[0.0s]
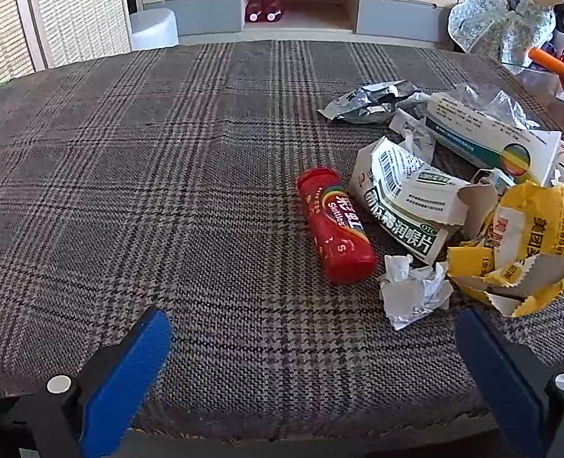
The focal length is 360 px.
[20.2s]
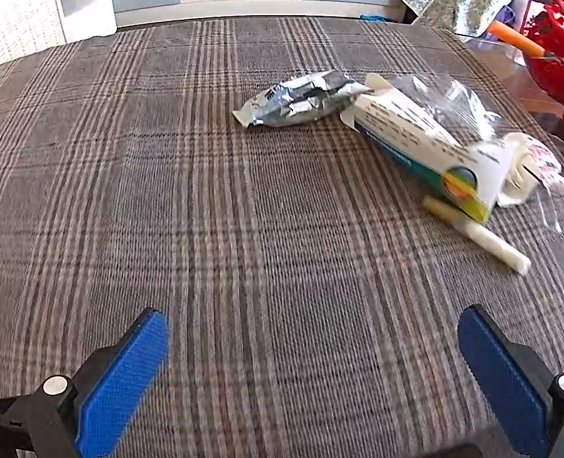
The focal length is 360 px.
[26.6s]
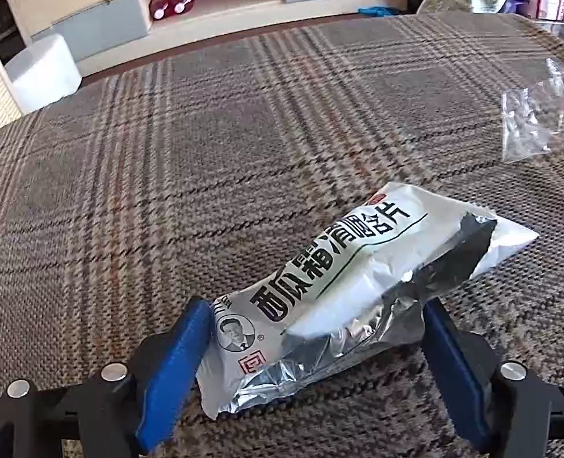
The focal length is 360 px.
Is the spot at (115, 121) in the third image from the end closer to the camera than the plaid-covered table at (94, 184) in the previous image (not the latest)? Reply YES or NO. NO.
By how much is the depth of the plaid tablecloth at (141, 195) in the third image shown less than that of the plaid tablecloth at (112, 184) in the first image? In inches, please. 5 inches.
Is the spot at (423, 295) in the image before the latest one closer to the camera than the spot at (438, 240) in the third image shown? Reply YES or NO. NO.
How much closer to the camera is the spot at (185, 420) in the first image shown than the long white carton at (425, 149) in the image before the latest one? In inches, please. 2 inches.
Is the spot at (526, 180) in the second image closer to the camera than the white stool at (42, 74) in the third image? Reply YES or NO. YES.
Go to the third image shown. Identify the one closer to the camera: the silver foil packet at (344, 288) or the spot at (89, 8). The silver foil packet at (344, 288).
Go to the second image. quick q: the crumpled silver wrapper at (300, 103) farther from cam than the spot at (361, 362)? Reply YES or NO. YES.
